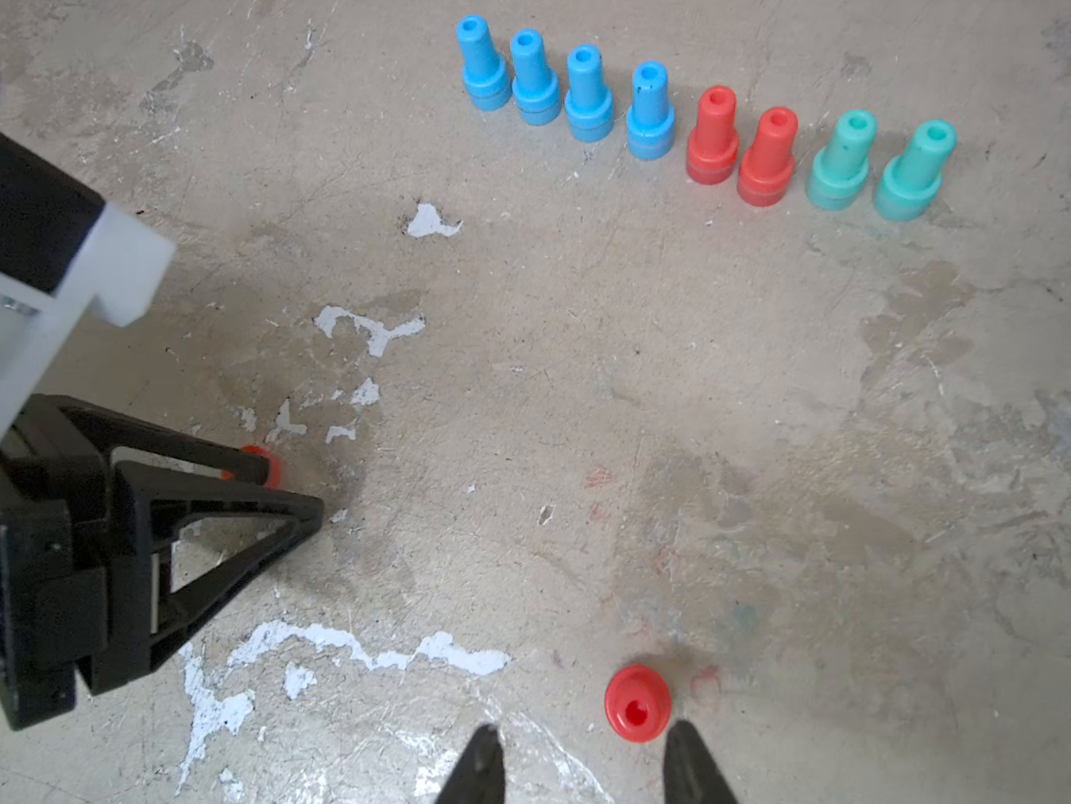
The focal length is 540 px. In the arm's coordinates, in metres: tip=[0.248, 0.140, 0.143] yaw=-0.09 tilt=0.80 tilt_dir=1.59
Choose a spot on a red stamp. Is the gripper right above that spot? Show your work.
Red stamp: pixel (636, 704)
Spot straight below the gripper: (614, 701)
Error right in the picture ~ 0.007 m
Error up in the picture ~ -0.001 m
Picture right, in the arm's axes = (cos(yaw), sin(yaw)) = (cos(-0.09), sin(-0.09)) = (0.996, -0.090)
Picture up, in the arm's axes = (-sin(yaw), cos(yaw)) = (0.090, 0.996)
Move = error right * picture right + error up * picture up = 0.007 * (0.996, -0.090) + (-0.001) * (0.090, 0.996) = (0.007, -0.002) m
Target = tip + move = (0.248, 0.140) + (0.007, -0.002) = (0.255, 0.138) m
Distance to move = sqrt(0.007**2 + (-0.002)**2) = 0.007 m
Lined up (within 0.02 m)? 0.007 < 0.02, so yes
